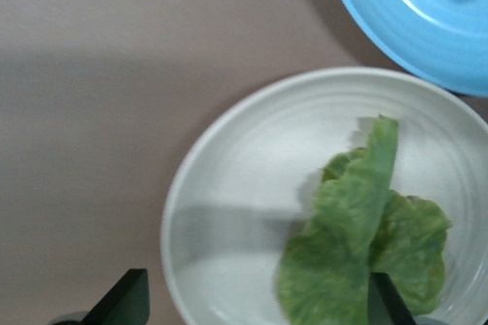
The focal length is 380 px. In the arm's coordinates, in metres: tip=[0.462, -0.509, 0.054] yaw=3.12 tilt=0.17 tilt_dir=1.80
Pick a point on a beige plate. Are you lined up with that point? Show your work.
Beige plate: at (231, 230)
Going straight down, the gripper lands at: (260, 228)
Error right in the picture ≈ -0.017 m
Error up in the picture ≈ 0.001 m
Picture right, in the arm's axes = (cos(yaw), sin(yaw)) = (cos(3.12), sin(3.12)) = (-1.000, 0.022)
Picture up, in the arm's axes = (-sin(yaw), cos(yaw)) = (-0.022, -1.000)
Move = error right × picture right + error up × picture up = -0.017 × (-1.000, 0.022) + 0.001 × (-0.022, -1.000) = (0.017, -0.001) m
Goal = tip + move = (0.462, -0.509) + (0.017, -0.001) = (0.479, -0.510) m
Length of the move = √(0.017² + (-0.001)²) = 0.017 m
Lined up (within 0.02 m)? 0.017 < 0.02, so yes
